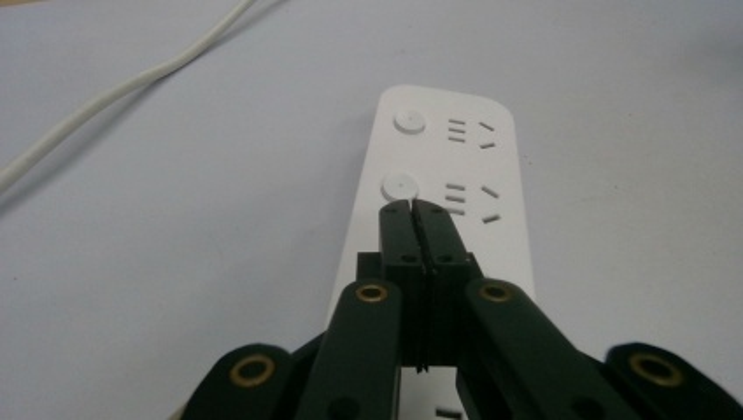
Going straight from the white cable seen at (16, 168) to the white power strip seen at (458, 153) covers 0.19 m.
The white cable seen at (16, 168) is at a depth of 0.16 m.
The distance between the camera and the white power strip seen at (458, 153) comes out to 0.17 m.
